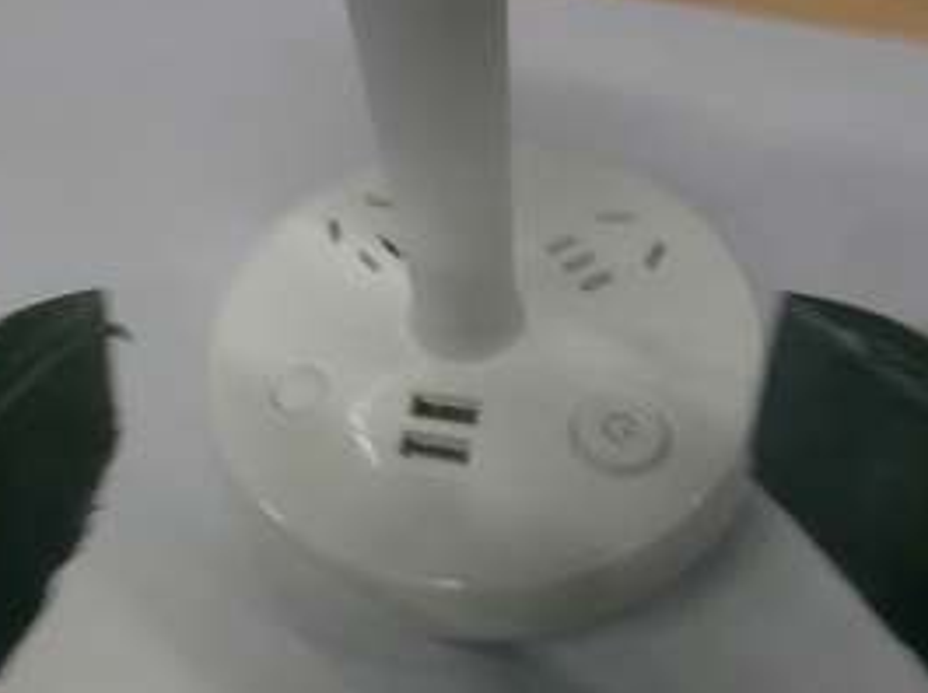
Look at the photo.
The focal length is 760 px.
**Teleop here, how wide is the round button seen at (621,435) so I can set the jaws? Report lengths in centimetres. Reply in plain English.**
It's about 1.6 centimetres across.

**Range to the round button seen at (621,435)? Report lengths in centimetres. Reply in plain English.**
Looks like 13.7 centimetres.

